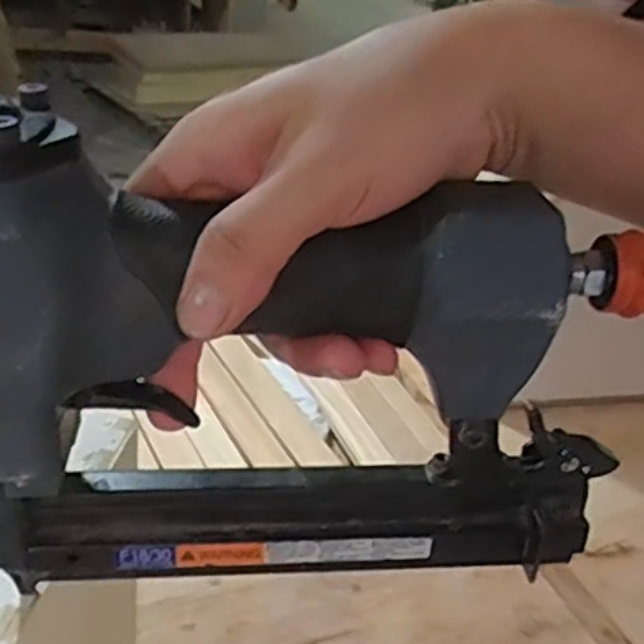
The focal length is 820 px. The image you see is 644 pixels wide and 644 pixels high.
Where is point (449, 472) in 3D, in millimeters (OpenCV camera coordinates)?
(44, 52, 285)

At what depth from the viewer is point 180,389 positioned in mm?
268

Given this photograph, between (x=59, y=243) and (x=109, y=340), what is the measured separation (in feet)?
0.113

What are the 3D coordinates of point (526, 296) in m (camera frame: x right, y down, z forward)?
(0.057, -0.007, 0.228)

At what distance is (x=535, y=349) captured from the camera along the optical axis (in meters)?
0.240

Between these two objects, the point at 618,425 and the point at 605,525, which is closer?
the point at 605,525

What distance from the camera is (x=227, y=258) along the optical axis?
0.212m

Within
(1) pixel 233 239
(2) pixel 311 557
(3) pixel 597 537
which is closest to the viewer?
(1) pixel 233 239

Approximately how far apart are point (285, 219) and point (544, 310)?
3.02 inches

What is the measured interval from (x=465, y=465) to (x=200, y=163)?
5.45 inches

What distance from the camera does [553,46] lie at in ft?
0.769

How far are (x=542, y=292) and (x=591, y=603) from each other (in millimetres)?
600

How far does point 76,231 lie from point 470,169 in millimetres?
116

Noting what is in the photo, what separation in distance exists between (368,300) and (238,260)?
4.7cm

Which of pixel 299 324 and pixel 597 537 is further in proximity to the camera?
pixel 597 537

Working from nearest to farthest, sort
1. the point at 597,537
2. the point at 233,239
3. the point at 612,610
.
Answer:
1. the point at 233,239
2. the point at 612,610
3. the point at 597,537

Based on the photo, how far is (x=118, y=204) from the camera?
0.743 feet

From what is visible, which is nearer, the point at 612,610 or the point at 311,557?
the point at 311,557

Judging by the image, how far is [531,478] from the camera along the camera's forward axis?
0.290 metres

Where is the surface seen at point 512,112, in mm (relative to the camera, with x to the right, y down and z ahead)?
(55, -60, 235)

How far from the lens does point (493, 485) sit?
28.9 cm

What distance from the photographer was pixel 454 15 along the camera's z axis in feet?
0.745

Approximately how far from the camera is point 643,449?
928 millimetres
